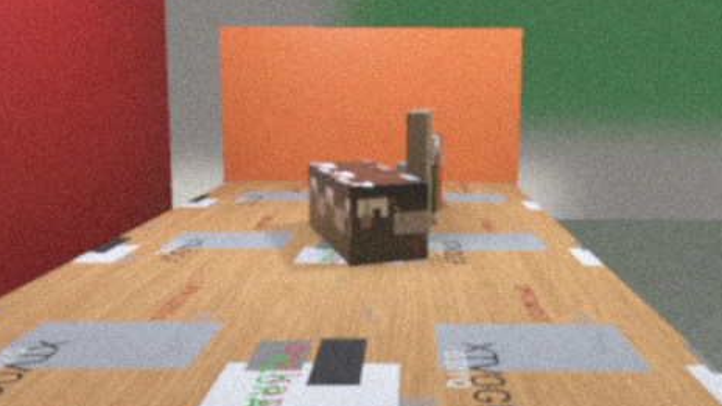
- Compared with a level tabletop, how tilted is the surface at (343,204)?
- 90 deg
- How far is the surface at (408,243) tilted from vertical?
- 0 deg
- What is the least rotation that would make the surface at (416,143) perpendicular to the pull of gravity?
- 90 deg
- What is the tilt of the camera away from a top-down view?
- 79 deg
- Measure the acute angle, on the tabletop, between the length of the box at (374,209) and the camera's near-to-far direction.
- 16 deg
